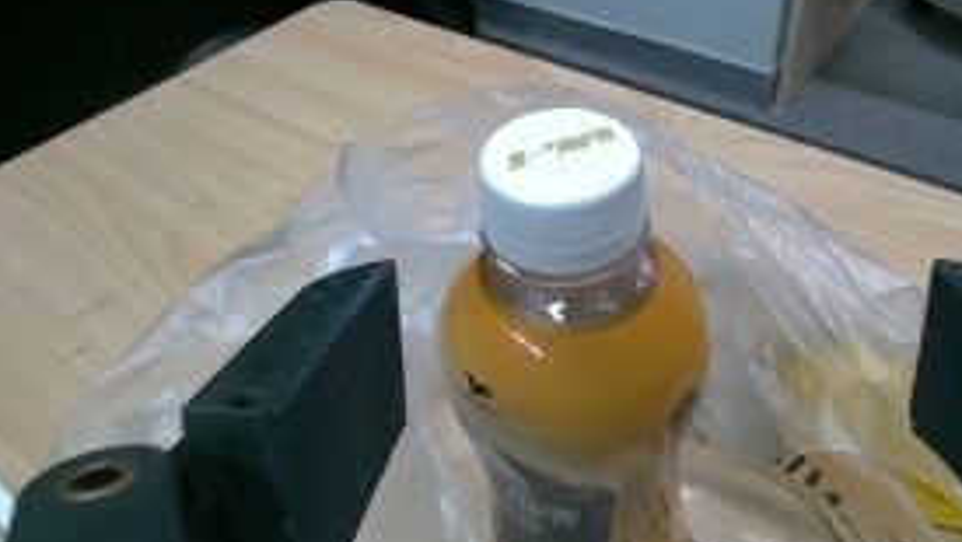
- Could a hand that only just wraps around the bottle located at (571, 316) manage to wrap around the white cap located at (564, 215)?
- Yes.
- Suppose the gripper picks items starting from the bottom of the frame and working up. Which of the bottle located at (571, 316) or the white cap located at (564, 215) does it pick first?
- The bottle.
